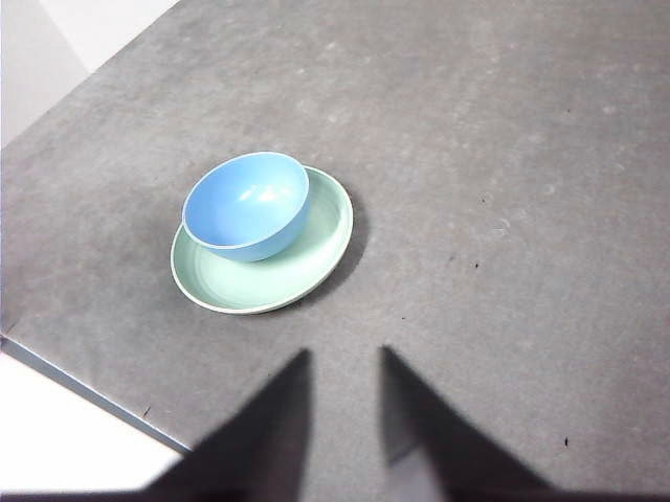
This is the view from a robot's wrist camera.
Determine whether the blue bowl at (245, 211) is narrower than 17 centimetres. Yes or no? Yes.
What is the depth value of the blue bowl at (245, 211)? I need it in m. 0.528 metres.
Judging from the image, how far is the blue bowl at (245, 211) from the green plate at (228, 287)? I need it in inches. 3.6 inches.
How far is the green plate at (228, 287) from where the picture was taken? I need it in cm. 48.5 centimetres.
